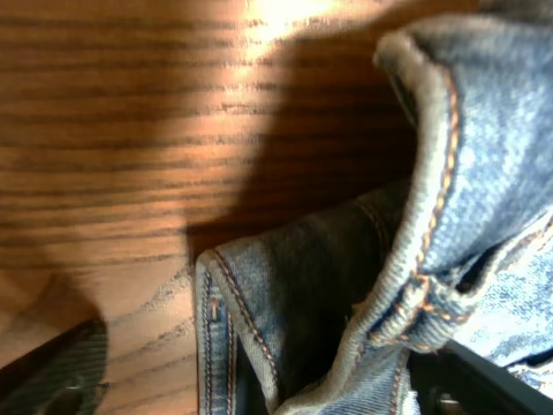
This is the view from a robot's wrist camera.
**Of the raised waistband at (x=426, y=173) and the spot at pixel (x=379, y=119), which sits deeper in the scene?**
The spot at pixel (x=379, y=119) lies farther out.

**What is the distance between the spot at pixel (x=384, y=148) and the spot at pixel (x=101, y=140), measured point to point?**
~6.3 centimeters

**Distance of the spot at pixel (x=500, y=167) relative to the raised waistband at (x=426, y=173)?**
My estimate is 1.4 centimeters.

**For this image, determine the depth of the spot at pixel (x=101, y=140).**
Estimated at 7.4 centimeters.

**Tell me the distance between the camera and the spot at pixel (x=500, y=167).**
Approximately 6.8 centimeters.

**When you look at this picture and think about how far things are from the camera, which would you say is nearer, the spot at pixel (x=452, y=48) or the spot at pixel (x=384, y=148)?**
The spot at pixel (x=452, y=48) is in front.

**What's the range from the camera to the spot at pixel (x=278, y=92)?**
Maybe 7.9 centimeters.

**i need the depth for the spot at pixel (x=274, y=163)**
Maybe 8.5 centimeters.

